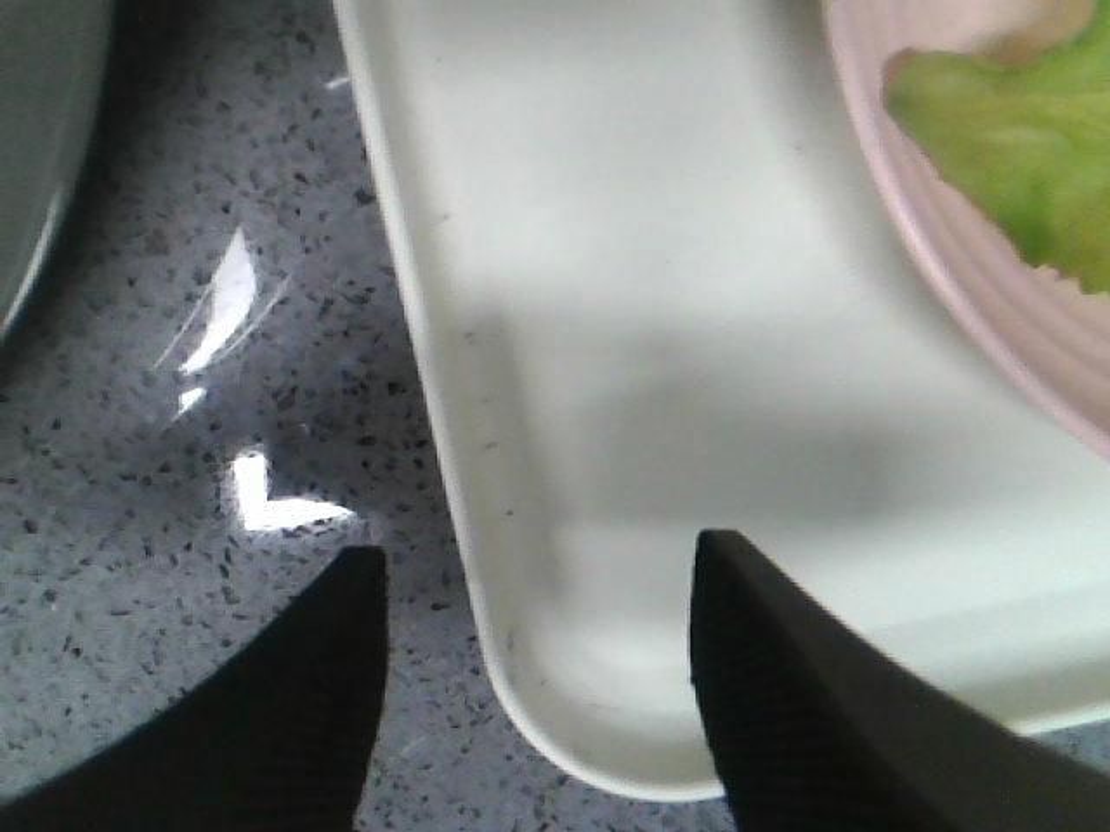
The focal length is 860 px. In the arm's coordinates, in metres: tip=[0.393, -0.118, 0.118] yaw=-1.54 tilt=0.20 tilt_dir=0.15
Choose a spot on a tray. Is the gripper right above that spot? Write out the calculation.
Tray: pixel (677, 325)
Spot straight below the gripper: (532, 521)
Error right in the picture ≈ 0.024 m
Error up in the picture ≈ 0.034 m
Picture right, in the arm's axes = (cos(yaw), sin(yaw)) = (cos(-1.54), sin(-1.54)) = (0.031, -1.000)
Picture up, in the arm's axes = (-sin(yaw), cos(yaw)) = (1.000, 0.031)
Move = error right × picture right + error up × picture up = 0.024 × (0.031, -1.000) + 0.034 × (1.000, 0.031) = (0.035, -0.023) m
Target = tip + move = (0.393, -0.118) + (0.035, -0.023) = (0.428, -0.141) m
Distance to move = √(0.035² + (-0.023)²) = 0.042 m
Lined up (within 0.02 m)? 0.042 ≥ 0.02, so no
